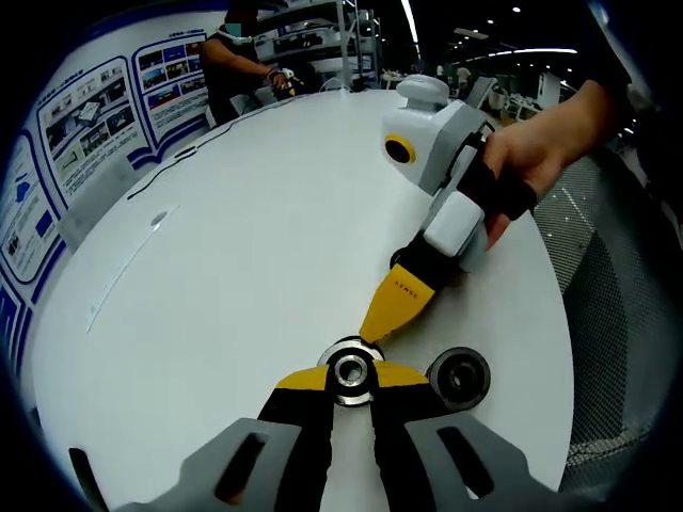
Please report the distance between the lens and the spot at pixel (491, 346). approximately 13.6 cm
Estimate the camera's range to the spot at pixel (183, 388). approximately 12.8 cm
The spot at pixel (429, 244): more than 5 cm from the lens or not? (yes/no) yes
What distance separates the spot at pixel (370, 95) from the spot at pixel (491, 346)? approximately 124.3 cm
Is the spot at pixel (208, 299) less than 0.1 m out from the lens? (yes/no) no
